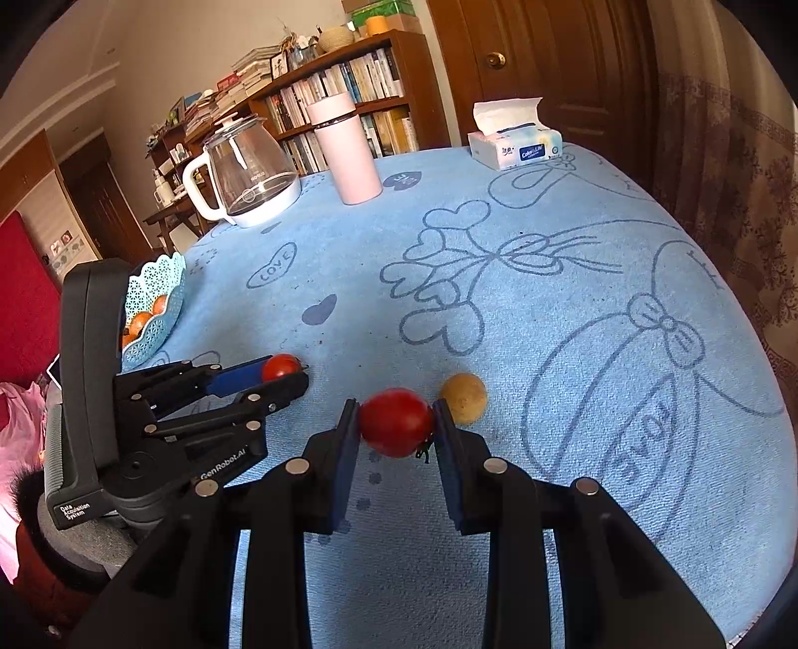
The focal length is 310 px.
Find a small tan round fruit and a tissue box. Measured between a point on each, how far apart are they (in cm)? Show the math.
Small tan round fruit: at (464, 393), depth: about 15.2 cm
Tissue box: at (516, 138), depth: about 35.4 cm
Difference across the image: about 33.5 cm
Depth difference = 35.4 - 15.2 = 20.2 cm
Total distance = sqrt(difference across the image^2 + depth difference^2) = sqrt(33.5^2 + 20.2^2) = 39.1 cm
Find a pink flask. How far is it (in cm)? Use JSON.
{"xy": [333, 118], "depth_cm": 31.7}
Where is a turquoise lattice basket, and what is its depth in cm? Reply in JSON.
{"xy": [164, 275], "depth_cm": 36.4}
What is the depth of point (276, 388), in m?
0.170
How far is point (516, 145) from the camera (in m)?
0.356
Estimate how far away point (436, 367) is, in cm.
19.3
